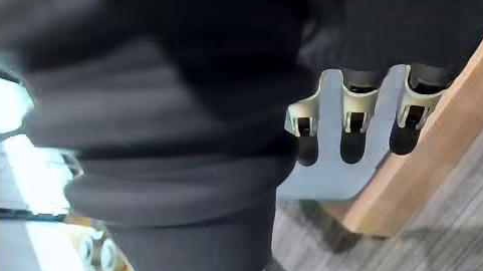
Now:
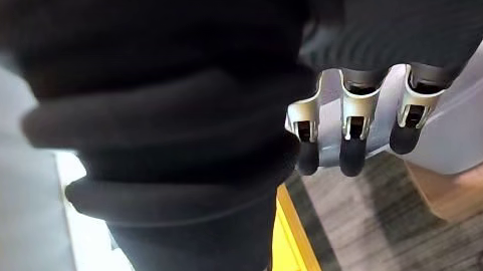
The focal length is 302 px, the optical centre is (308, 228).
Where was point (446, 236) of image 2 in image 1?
[393, 247]
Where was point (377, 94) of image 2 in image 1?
on the gripper
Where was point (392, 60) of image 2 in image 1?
on the gripper
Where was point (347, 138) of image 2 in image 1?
on the gripper
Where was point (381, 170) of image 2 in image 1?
[321, 213]
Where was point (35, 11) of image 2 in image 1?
on the gripper
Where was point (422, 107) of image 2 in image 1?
on the gripper
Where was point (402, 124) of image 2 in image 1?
on the gripper
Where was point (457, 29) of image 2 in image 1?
on the gripper
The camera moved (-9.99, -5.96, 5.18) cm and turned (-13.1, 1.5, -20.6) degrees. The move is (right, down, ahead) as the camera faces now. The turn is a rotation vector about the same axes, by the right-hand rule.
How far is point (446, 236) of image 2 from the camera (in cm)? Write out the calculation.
Same point in image 1: (393, 247)
Lens distortion: small
Without the rotation = (393, 247) rotated by (13.1, -1.5, 20.6) degrees = (385, 206)
Shift in x = 385 - 446 = -61 px
Pixels from centre = 385 - 308 = 77 px
Depth = (focal length * move right - pixels from centre * move ahead) / shift = (302 * (-9.99) - 77 * 5.18) / (-61) = (-3016.98 - 398.86) / (-61) = -3415.84 / (-61) = 56.0 cm
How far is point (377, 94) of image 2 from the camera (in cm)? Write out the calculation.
Same point in image 1: it moves with the camera, so can't triangulate
Estimated depth ~ 13.1 cm
